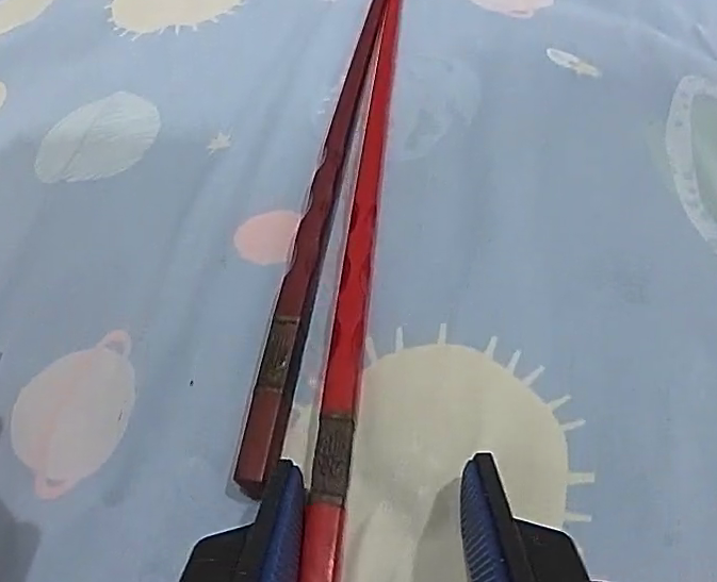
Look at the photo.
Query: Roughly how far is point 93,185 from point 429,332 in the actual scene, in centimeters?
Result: Around 11.7 centimeters.
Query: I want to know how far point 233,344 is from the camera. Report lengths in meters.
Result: Roughly 0.152 meters.
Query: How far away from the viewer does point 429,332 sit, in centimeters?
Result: 14.8 centimeters or so.
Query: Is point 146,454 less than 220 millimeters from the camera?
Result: yes
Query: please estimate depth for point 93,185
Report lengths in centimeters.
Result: Roughly 19.4 centimeters.
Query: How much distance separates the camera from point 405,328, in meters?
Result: Somewhere near 0.149 meters.
